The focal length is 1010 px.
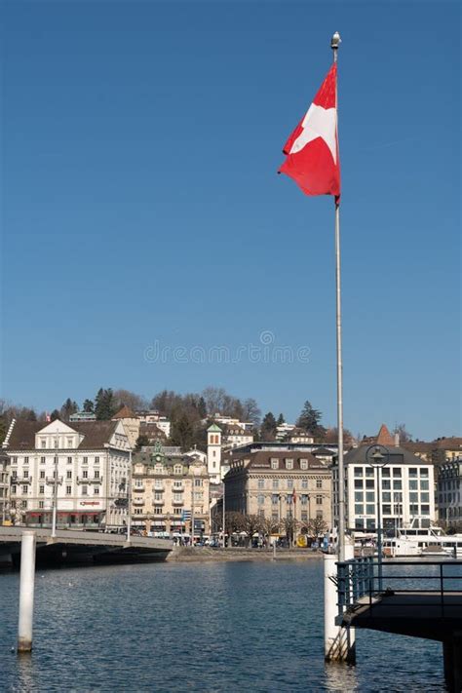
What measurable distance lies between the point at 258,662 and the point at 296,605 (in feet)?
90.2

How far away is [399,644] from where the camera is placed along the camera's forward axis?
44062 mm

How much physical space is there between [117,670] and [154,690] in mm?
4822

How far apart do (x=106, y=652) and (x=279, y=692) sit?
12791 millimetres

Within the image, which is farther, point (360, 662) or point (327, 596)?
point (360, 662)

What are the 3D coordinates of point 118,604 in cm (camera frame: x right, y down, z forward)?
(-751, 1724, 6738)

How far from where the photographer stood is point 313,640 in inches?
1809

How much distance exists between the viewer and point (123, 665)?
39.4 metres

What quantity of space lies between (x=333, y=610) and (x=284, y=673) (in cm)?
676

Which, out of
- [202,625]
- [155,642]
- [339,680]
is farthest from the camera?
[202,625]

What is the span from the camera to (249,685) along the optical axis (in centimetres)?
3406

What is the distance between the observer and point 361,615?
27359 millimetres

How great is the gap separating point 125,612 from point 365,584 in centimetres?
3175

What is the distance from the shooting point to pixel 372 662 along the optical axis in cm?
3894

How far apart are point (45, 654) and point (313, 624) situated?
55.7ft

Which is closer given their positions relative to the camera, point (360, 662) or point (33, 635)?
point (360, 662)

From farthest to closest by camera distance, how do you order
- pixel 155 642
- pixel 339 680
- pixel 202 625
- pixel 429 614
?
pixel 202 625 > pixel 155 642 > pixel 339 680 > pixel 429 614

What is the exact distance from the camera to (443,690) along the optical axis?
106ft

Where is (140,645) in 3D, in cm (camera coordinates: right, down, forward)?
(-405, 1344, 4534)

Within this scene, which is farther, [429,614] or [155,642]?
[155,642]

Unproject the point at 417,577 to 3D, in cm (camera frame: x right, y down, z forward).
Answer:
(511, 633, 2766)

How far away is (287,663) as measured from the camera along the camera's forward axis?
1535 inches

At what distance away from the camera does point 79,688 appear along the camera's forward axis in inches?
1348
